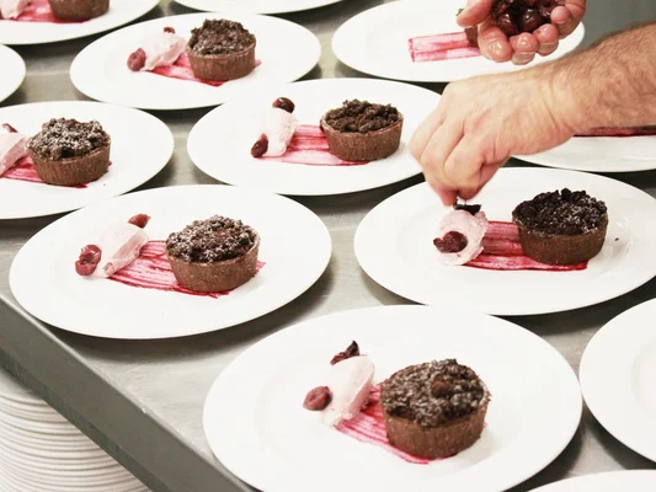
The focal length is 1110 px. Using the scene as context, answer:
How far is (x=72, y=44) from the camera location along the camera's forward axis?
3.41 metres

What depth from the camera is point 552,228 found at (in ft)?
6.65

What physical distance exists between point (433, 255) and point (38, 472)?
1030 mm

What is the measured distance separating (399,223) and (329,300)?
259 mm

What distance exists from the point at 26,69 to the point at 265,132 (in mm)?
1044

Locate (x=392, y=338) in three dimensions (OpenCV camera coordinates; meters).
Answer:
(0.11, 0.16, 1.85)

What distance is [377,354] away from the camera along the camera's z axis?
1.83 m

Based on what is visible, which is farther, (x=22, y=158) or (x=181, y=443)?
(x=22, y=158)

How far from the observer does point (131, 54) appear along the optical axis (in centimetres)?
310

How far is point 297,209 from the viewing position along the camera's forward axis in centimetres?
227

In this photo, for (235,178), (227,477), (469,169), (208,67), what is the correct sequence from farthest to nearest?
(208,67) → (235,178) → (469,169) → (227,477)

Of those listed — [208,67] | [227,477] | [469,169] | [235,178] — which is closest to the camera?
[227,477]

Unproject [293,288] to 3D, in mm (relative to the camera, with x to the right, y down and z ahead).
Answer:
(-62, 77, 1999)

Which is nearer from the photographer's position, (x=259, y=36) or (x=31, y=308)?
(x=31, y=308)

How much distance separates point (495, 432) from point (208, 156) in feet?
3.87

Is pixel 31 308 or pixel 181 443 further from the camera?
pixel 31 308

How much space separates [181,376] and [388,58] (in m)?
1.49

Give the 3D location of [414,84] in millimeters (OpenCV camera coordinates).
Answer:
(233, -439, 2994)

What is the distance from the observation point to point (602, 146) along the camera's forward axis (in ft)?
8.00

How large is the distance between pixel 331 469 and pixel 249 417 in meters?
0.16

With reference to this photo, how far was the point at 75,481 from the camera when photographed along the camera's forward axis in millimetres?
2434

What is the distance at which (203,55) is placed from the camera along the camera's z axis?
2.92 m

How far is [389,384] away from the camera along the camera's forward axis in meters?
1.66
